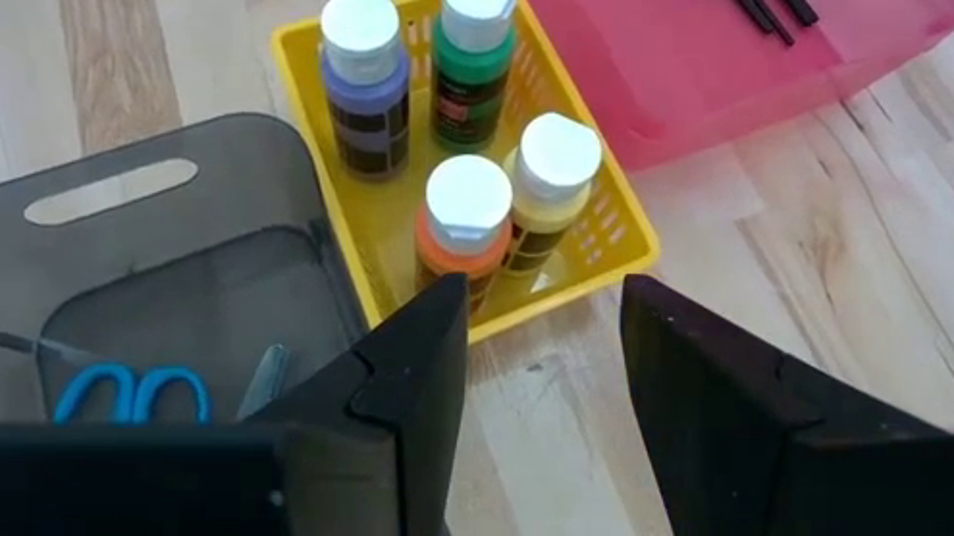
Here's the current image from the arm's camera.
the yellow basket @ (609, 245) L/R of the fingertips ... right
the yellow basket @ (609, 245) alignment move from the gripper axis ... right 4.1 centimeters, down 6.0 centimeters
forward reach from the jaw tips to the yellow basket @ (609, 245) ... 14.7 centimeters
